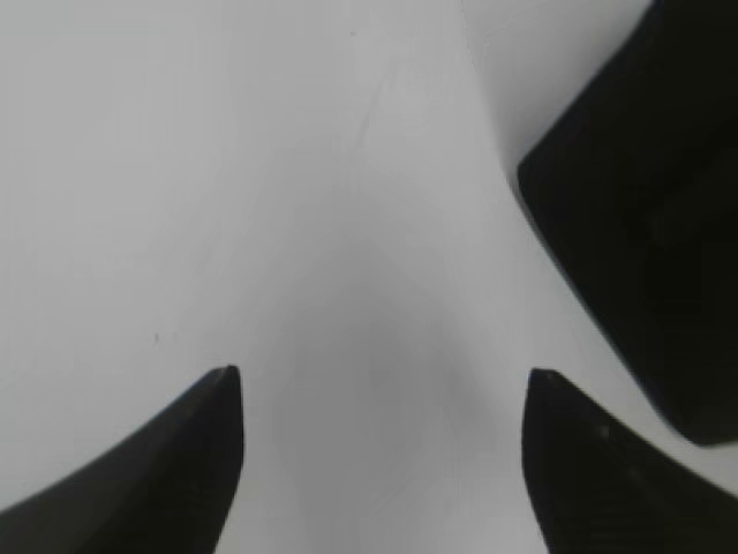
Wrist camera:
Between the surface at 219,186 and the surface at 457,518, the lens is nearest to the surface at 457,518.
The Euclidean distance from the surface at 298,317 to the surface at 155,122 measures 14.9 centimeters.
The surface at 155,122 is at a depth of 33.6 centimeters.
